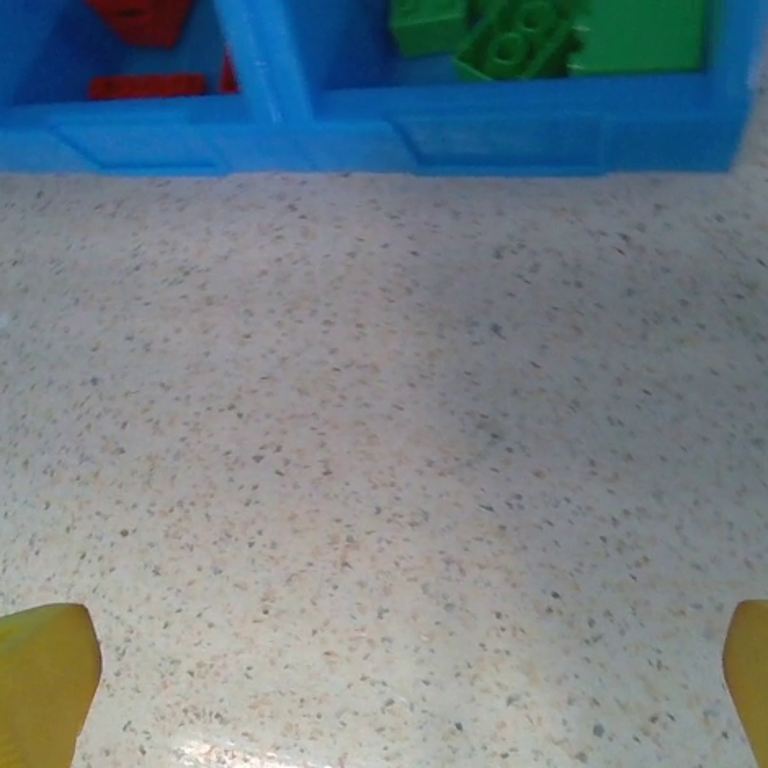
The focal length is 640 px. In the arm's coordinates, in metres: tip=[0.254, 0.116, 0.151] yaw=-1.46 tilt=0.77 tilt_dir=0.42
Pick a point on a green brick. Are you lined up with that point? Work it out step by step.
Green brick: pixel (424, 25)
Spot straight below the gripper: (523, 597)
Error right in the picture ≈ -0.023 m
Error up in the picture ≈ 0.224 m
Picture right, in the arm's axes = (cos(yaw), sin(yaw)) = (cos(-1.46), sin(-1.46)) = (0.111, -0.994)
Picture up, in the arm's axes = (-sin(yaw), cos(yaw)) = (0.994, 0.111)
Move = error right × picture right + error up × picture up = -0.023 × (0.111, -0.994) + 0.224 × (0.994, 0.111) = (0.220, 0.048) m
Target = tip + move = (0.254, 0.116) + (0.220, 0.048) = (0.474, 0.164) m
Length of the move = √(0.220² + 0.048²) = 0.225 m
Lined up (within 0.02 m)? 0.225 ≥ 0.02, so no
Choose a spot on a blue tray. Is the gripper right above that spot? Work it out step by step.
Blue tray: pixel (329, 102)
Spot straight below the gripper: (523, 597)
Error right in the picture ≈ -0.050 m
Error up in the picture ≈ 0.167 m
Picture right, in the arm's axes = (cos(yaw), sin(yaw)) = (cos(-1.46), sin(-1.46)) = (0.111, -0.994)
Picture up, in the arm's axes = (-sin(yaw), cos(yaw)) = (0.994, 0.111)
Move = error right × picture right + error up × picture up = -0.050 × (0.111, -0.994) + 0.167 × (0.994, 0.111) = (0.160, 0.068) m
Target = tip + move = (0.254, 0.116) + (0.160, 0.068) = (0.414, 0.184) m
Length of the move = √(0.160² + 0.068²) = 0.174 m
Lined up (within 0.02 m)? 0.174 ≥ 0.02, so no
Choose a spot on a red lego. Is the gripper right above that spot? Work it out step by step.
Red lego: pixel (159, 85)
Spot straight below the gripper: (523, 597)
Error right in the picture ≈ -0.149 m
Error up in the picture ≈ 0.226 m
Picture right, in the arm's axes = (cos(yaw), sin(yaw)) = (cos(-1.46), sin(-1.46)) = (0.111, -0.994)
Picture up, in the arm's axes = (-sin(yaw), cos(yaw)) = (0.994, 0.111)
Move = error right × picture right + error up × picture up = -0.149 × (0.111, -0.994) + 0.226 × (0.994, 0.111) = (0.208, 0.173) m
Target = tip + move = (0.254, 0.116) + (0.208, 0.173) = (0.462, 0.289) m
Length of the move = √(0.208² + 0.173²) = 0.271 m
Lined up (within 0.02 m)? 0.271 ≥ 0.02, so no
